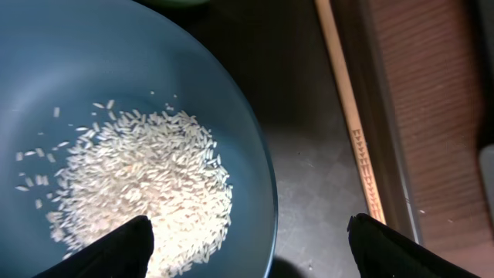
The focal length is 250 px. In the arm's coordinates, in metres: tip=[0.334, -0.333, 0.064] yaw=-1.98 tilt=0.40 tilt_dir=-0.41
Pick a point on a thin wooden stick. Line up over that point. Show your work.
Thin wooden stick: at (345, 91)
Going straight down, the gripper lands at: (247, 193)
Gap right in the picture ≈ 0.058 m
Gap up in the picture ≈ 0.059 m
Picture right, in the arm's axes = (cos(yaw), sin(yaw)) = (cos(-1.98), sin(-1.98)) = (-0.398, -0.917)
Picture up, in the arm's axes = (-sin(yaw), cos(yaw)) = (0.917, -0.398)
Move = gap right · picture right + gap up · picture up = 0.058 · (-0.398, -0.917) + 0.059 · (0.917, -0.398) = (0.031, -0.077) m
Target = tip + move = (0.334, -0.333) + (0.031, -0.077) = (0.365, -0.410) m
Distance to move = √(0.031² + (-0.077)²) = 0.083 m
Already lined up (within 0.02 m)? 0.083 ≥ 0.02, so no
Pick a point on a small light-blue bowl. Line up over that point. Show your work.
Small light-blue bowl: at (91, 51)
Going straight down, the gripper lands at: (247, 193)
Gap right in the picture ≈ -0.088 m
Gap up in the picture ≈ 0.079 m
Picture right, in the arm's axes = (cos(yaw), sin(yaw)) = (cos(-1.98), sin(-1.98)) = (-0.398, -0.917)
Picture up, in the arm's axes = (-sin(yaw), cos(yaw)) = (0.917, -0.398)
Move = gap right · picture right + gap up · picture up = -0.088 · (-0.398, -0.917) + 0.079 · (0.917, -0.398) = (0.107, 0.049) m
Target = tip + move = (0.334, -0.333) + (0.107, 0.049) = (0.441, -0.284) m
Distance to move = √(0.107² + 0.049²) = 0.118 m
Already lined up (within 0.02 m)? 0.118 ≥ 0.02, so no
